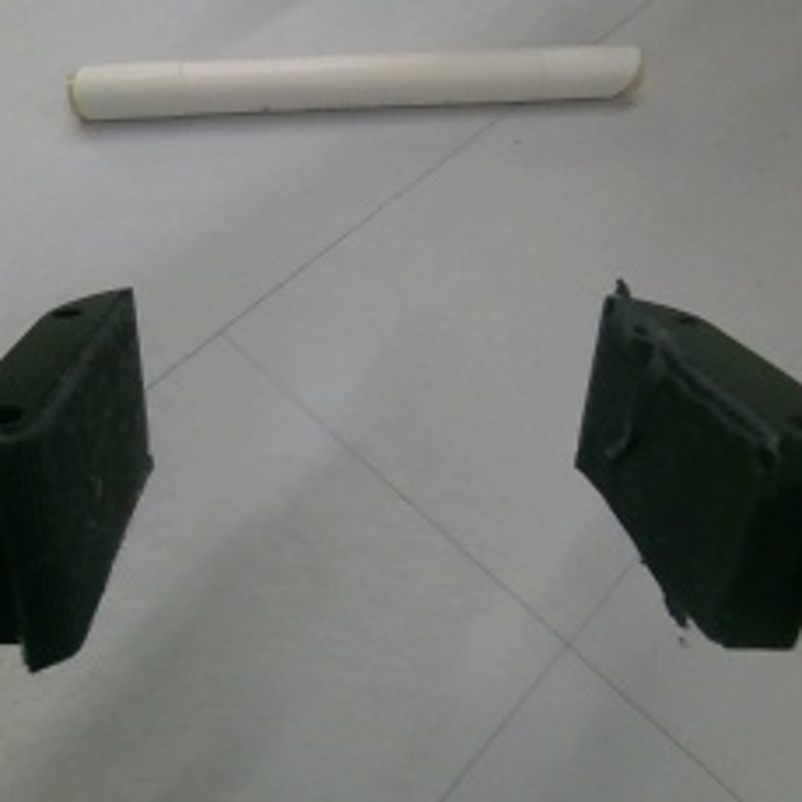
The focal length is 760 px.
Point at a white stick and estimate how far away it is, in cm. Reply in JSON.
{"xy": [355, 82], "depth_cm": 18.8}
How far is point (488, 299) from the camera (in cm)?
17.0
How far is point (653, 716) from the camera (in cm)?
13.0
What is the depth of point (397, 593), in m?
0.138
